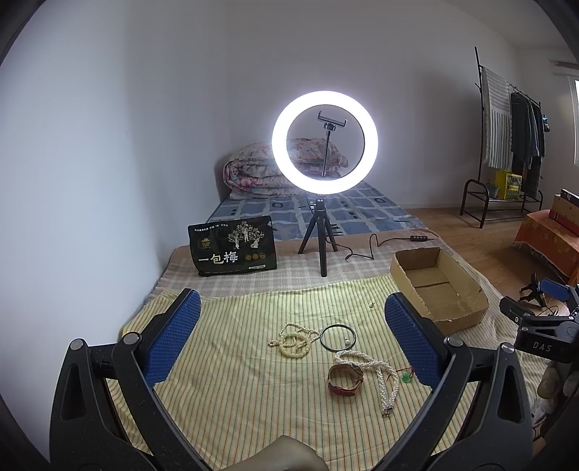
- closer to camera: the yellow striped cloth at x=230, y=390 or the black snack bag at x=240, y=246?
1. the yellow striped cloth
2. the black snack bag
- 1
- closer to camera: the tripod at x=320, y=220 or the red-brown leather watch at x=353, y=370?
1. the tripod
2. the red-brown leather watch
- 2
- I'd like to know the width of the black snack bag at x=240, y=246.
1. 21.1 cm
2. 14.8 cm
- 2
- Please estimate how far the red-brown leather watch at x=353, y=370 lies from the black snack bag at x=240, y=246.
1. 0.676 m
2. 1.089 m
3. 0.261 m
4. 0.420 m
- 4
